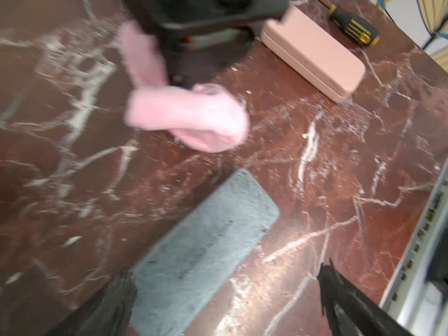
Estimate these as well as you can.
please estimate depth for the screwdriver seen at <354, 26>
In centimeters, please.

About 33.2 centimeters

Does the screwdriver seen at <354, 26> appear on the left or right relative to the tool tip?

Right

